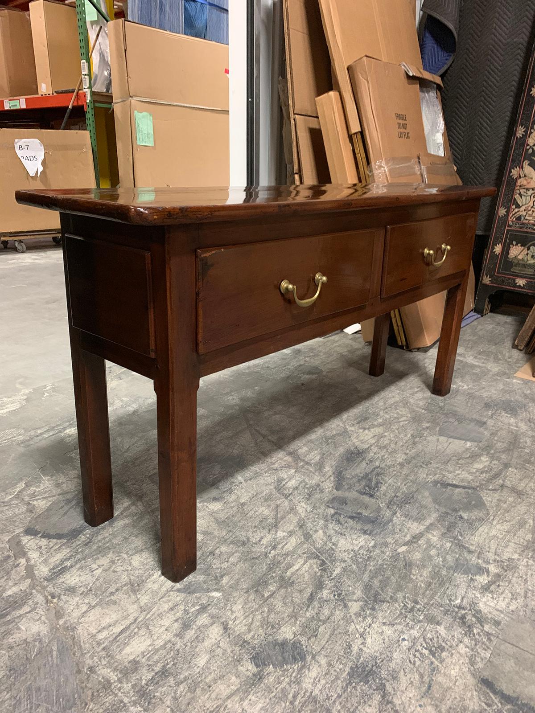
Query: I'm about to grab the recessed side panel @ <110, 292>. How wide is it? No need to be exact. Don't use digits.
Result: Twenty-three centimetres
Query: Straight-line distance, the drawer front @ <262, 275> to the recessed side panel @ <110, 292>? No need to be exact. Don't use digits.
Result: Forty centimetres
Query: Say the depth of the recessed side panel @ <110, 292>. No need to be exact. Don't use digits.
Result: One hundred eighty-four centimetres
